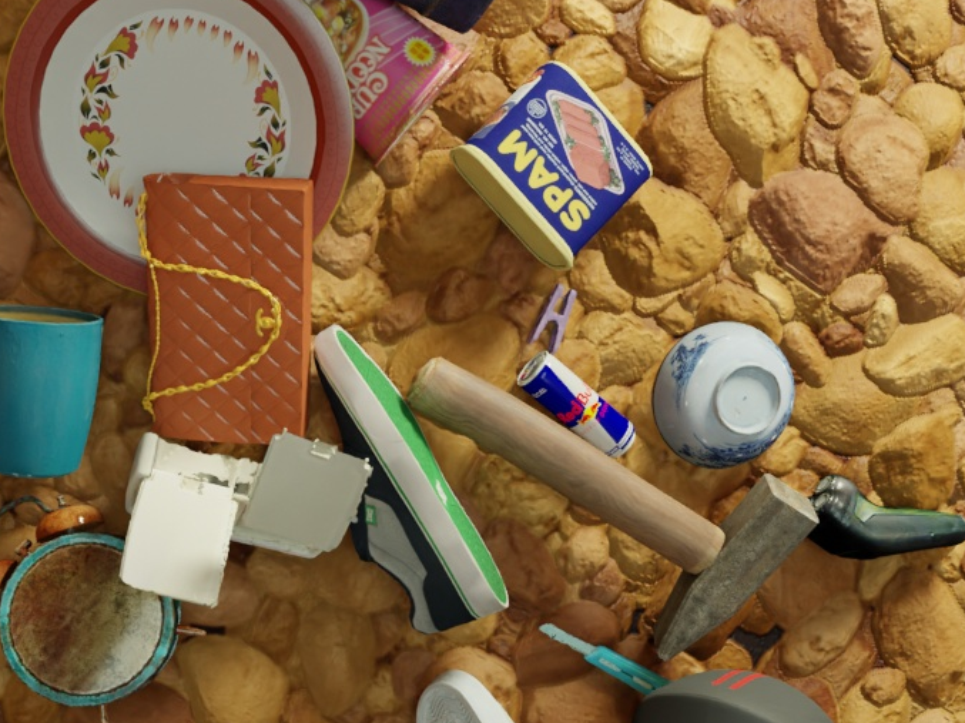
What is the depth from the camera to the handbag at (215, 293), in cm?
86.3
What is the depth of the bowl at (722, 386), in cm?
98.5
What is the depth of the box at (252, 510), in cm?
83.0
